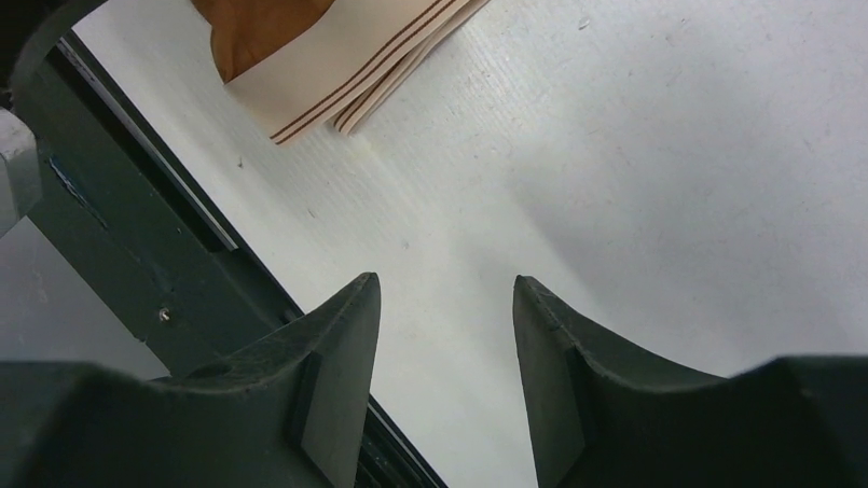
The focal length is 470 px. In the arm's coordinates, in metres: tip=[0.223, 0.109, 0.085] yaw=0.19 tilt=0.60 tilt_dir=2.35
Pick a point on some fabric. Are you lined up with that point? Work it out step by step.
Fabric: at (325, 35)
Going straight down, the gripper lands at: (506, 209)
Offset right in the image ≈ -0.085 m
Offset up in the image ≈ 0.074 m
Image right, in the arm's axes = (cos(yaw), sin(yaw)) = (cos(0.19), sin(0.19)) = (0.982, 0.189)
Image up, in the arm's axes = (-sin(yaw), cos(yaw)) = (-0.189, 0.982)
Move = offset right * image right + offset up * image up = -0.085 * (0.982, 0.189) + 0.074 * (-0.189, 0.982) = (-0.097, 0.057) m
Goal = tip + move = (0.223, 0.109) + (-0.097, 0.057) = (0.126, 0.166) m
Distance to move = sqrt((-0.097)^2 + 0.057^2) = 0.113 m
Lined up (within 0.02 m)? 0.113 >= 0.02, so no
